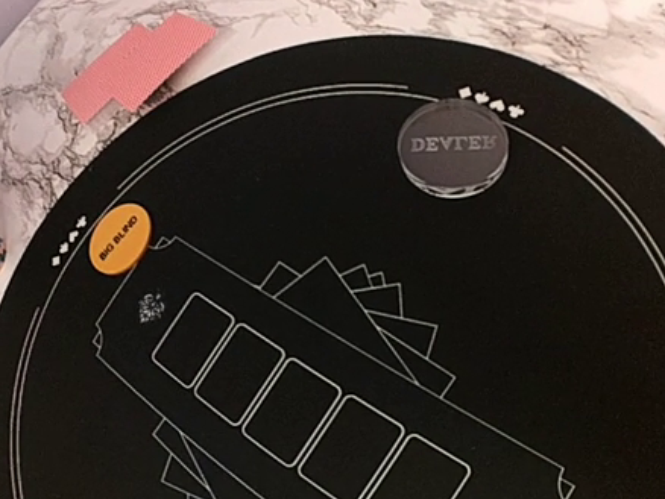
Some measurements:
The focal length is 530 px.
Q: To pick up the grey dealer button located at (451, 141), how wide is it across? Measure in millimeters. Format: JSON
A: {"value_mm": 59}
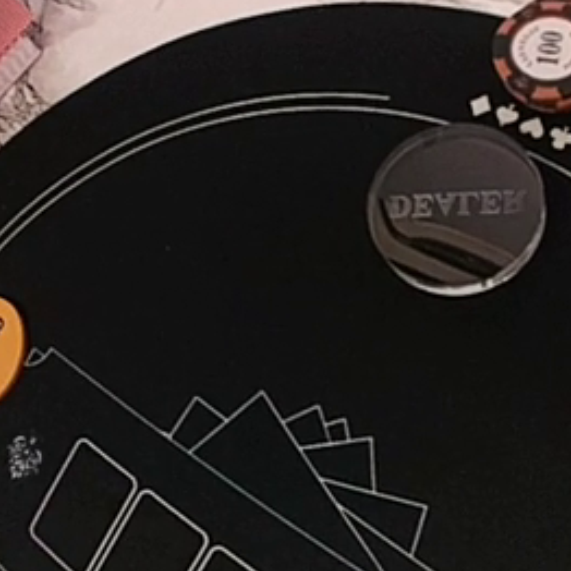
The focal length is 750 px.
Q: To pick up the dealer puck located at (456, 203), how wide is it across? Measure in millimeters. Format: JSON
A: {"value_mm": 60}
